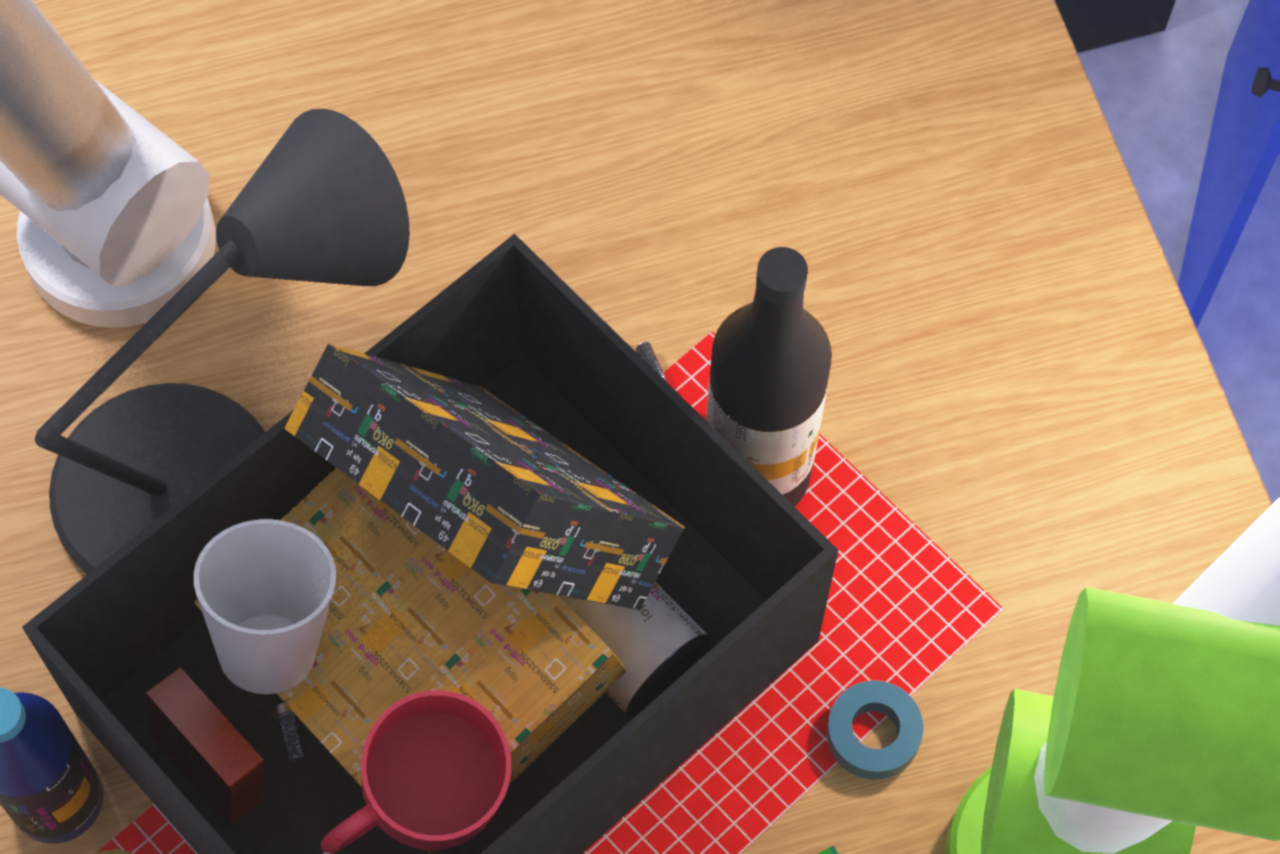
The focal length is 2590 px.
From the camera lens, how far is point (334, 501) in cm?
166.8

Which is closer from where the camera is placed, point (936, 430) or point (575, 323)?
point (575, 323)

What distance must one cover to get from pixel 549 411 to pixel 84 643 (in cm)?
36.9

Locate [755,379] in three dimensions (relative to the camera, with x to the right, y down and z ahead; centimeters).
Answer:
(7.1, -2.9, 160.2)

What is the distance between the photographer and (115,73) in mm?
1927

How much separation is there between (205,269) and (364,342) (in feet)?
0.830

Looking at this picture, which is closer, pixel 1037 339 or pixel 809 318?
pixel 809 318

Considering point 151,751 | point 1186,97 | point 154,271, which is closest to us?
point 151,751

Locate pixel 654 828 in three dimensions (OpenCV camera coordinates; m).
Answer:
(0.009, 0.263, 1.696)

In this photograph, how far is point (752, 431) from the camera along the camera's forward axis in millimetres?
1651

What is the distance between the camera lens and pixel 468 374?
1782mm

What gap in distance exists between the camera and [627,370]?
5.465 ft

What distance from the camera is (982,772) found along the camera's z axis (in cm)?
171.4

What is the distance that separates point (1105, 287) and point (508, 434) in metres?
0.495

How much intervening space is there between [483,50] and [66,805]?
0.651 meters

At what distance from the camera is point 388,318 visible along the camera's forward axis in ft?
6.057

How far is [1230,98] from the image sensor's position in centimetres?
285.6

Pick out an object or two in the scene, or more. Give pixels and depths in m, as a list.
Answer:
- cup (265, 596): 1.634 m
- bottle (772, 376): 1.597 m
